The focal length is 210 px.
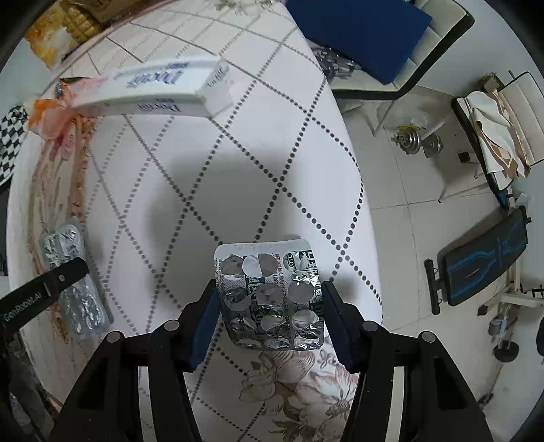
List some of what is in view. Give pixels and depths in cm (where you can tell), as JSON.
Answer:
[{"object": "bench", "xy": [482, 259]}, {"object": "blue cushion", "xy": [361, 28]}, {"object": "dumbbell", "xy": [417, 140], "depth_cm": 79.1}, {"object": "used pill blister sheet", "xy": [268, 291], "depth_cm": 10.8}]

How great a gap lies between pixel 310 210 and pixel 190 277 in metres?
0.102

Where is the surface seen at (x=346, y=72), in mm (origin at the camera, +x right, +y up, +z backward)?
(239, 490, -488)

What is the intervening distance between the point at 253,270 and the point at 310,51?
22.6 cm

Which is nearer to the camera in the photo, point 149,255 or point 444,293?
point 149,255

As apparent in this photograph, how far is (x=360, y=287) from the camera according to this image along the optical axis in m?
0.139

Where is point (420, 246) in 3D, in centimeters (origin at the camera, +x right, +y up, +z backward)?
(77.2, -8.6, -87.8)

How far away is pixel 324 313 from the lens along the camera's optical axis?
105 millimetres

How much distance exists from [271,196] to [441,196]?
124.0 cm

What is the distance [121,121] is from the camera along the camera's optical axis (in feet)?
0.545

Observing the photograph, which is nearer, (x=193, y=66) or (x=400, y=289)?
(x=193, y=66)

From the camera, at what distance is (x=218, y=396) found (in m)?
0.138

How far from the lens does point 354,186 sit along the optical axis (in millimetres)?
146

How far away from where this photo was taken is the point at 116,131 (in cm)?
16.5

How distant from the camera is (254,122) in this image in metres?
0.155

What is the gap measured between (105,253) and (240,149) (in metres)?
0.158

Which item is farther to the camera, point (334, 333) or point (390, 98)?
point (390, 98)

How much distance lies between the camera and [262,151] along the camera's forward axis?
15.2 cm
